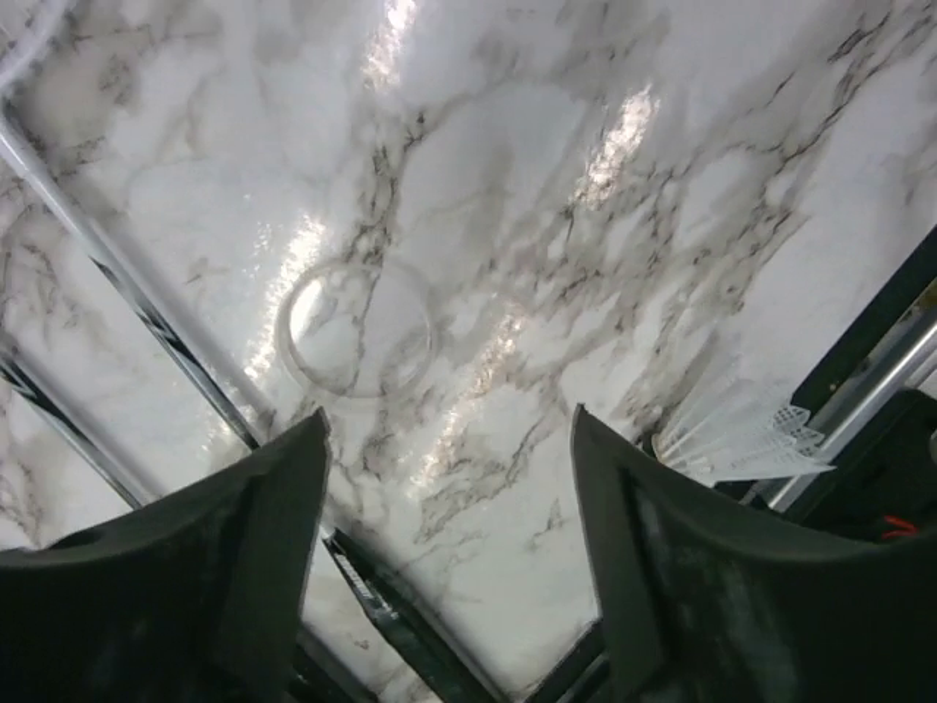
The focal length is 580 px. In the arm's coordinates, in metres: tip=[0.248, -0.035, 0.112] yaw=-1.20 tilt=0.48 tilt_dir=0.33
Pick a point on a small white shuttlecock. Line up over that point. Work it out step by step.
Small white shuttlecock: pixel (737, 428)
Where the gripper would land: (453, 312)
Offset right in the picture ≈ 0.132 m
Offset up in the picture ≈ -0.062 m
Picture right, in the arm's axes = (cos(yaw), sin(yaw)) = (cos(-1.20), sin(-1.20)) = (0.362, -0.932)
Picture up, in the arm's axes = (-sin(yaw), cos(yaw)) = (0.932, 0.362)
Move = offset right * picture right + offset up * picture up = 0.132 * (0.362, -0.932) + (-0.062) * (0.932, 0.362) = (-0.010, -0.145) m
New position = tip + move = (0.248, -0.035) + (-0.010, -0.145) = (0.238, -0.180) m
Distance to move = sqrt((-0.010)^2 + (-0.145)^2) = 0.145 m
Lined up already (within 0.02 m)? 0.145 >= 0.02, so no
